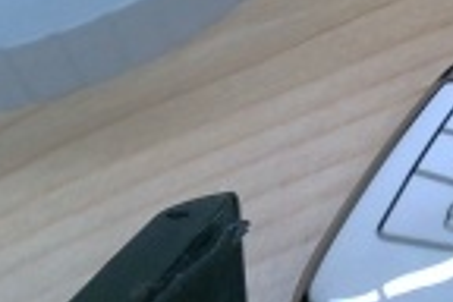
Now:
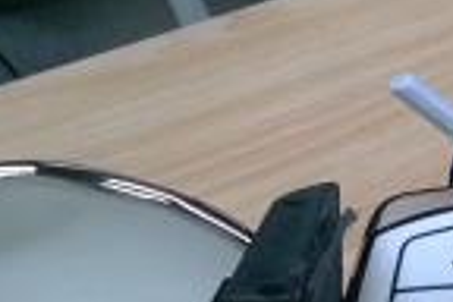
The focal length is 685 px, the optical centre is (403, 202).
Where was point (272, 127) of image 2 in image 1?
out of view
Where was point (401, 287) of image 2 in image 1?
moved
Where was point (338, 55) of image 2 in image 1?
out of view
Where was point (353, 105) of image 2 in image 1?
out of view
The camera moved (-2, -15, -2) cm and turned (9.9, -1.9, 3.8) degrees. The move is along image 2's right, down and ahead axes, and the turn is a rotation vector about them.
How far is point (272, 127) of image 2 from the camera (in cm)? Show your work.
Same point in image 1: out of view, so can't triangulate
Depth by eye ≈ 32.8 cm
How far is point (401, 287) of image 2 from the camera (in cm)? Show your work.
Same point in image 1: it moved, so can't triangulate
Depth by eye ≈ 10.2 cm
